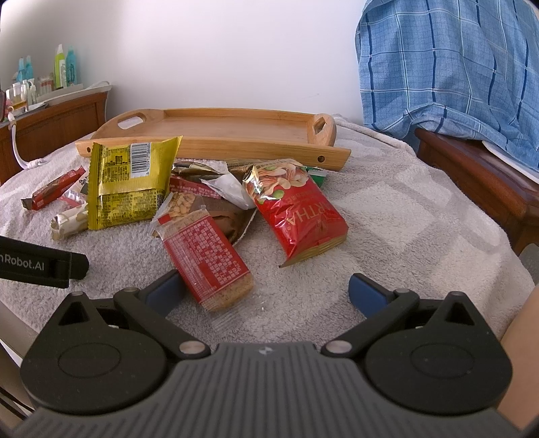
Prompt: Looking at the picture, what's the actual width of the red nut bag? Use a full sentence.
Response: The red nut bag measures 1.7 inches across.

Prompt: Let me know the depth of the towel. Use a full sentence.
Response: The towel has a depth from the camera of 8.2 inches.

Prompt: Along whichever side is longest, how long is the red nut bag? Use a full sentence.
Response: Judging from the image, the red nut bag is about 2.8 inches long.

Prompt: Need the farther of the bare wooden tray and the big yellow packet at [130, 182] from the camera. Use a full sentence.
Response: Between the bare wooden tray and the big yellow packet at [130, 182], the object deeper in the scene is the bare wooden tray.

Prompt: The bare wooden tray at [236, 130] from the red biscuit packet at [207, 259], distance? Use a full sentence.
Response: The distance separating the bare wooden tray and the red biscuit packet at [207, 259] is roughly 11.4 inches.

